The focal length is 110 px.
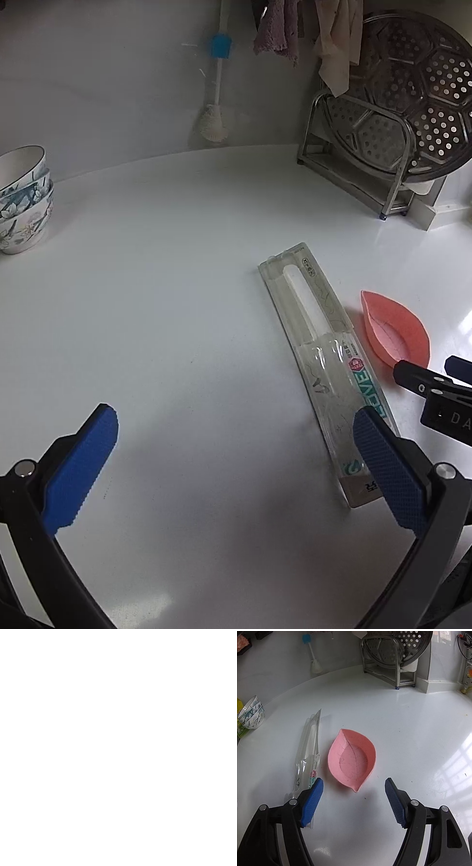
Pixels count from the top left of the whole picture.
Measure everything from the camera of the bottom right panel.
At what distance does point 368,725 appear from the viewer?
7.92 inches

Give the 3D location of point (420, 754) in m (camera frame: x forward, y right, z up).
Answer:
(0.151, 0.103, -0.009)

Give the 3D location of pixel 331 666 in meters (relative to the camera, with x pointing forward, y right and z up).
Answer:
(0.346, -0.090, 0.328)

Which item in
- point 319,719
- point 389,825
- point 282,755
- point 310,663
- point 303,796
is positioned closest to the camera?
point 303,796

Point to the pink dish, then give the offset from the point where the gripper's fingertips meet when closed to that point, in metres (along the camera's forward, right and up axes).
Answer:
(352, 759), offset (0.036, -0.003, 0.027)

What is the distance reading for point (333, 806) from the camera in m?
0.128

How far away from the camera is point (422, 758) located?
147mm

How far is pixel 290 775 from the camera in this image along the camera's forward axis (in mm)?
165

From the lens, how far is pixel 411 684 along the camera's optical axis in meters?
0.270

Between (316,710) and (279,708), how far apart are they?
225 millimetres

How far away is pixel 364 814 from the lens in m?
0.117

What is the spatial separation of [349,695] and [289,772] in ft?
0.793

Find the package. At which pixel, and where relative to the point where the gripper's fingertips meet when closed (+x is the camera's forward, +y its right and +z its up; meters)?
(308,757), offset (0.048, -0.078, 0.028)

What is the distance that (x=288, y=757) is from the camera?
0.188 metres

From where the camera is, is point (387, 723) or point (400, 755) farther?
point (387, 723)

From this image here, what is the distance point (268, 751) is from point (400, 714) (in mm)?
315

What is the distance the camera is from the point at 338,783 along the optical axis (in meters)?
0.146

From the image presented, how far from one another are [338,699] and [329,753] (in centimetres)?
18.8

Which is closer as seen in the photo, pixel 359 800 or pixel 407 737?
pixel 359 800
